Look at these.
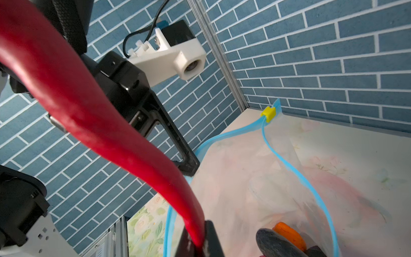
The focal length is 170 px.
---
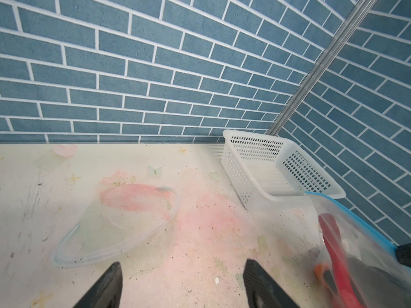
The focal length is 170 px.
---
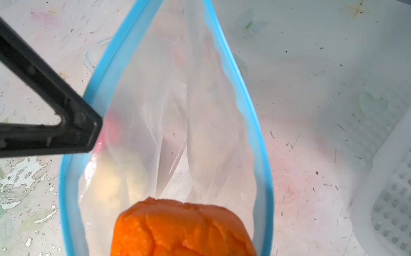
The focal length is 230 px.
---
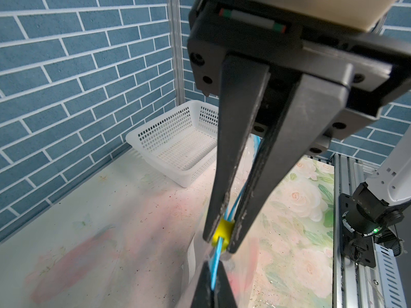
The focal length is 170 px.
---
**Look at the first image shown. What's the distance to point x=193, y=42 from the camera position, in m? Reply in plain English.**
Depth: 0.172 m.

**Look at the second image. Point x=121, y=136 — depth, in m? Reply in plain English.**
That's 0.518 m.

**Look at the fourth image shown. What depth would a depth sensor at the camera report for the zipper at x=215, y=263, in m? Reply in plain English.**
Around 0.076 m.

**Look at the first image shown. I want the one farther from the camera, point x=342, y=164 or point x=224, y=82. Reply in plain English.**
point x=224, y=82

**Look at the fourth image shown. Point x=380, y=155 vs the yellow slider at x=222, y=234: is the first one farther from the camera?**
yes

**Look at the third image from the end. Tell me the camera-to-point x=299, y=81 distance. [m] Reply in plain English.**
Point x=299, y=81 sits about 0.785 m away.

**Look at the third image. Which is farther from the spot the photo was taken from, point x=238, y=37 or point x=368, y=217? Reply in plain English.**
Point x=238, y=37, I'd say.

